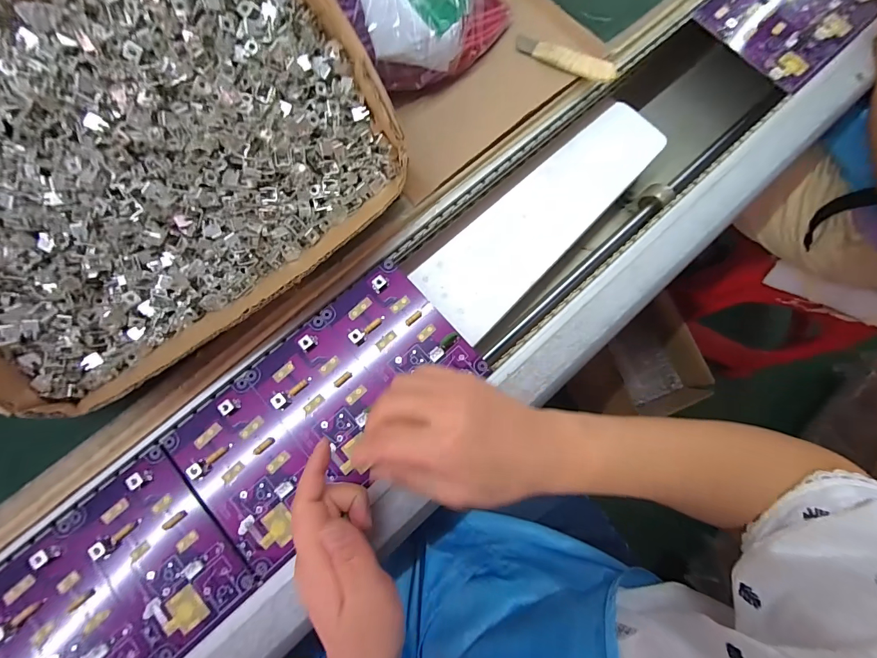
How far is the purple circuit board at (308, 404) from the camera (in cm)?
33.4
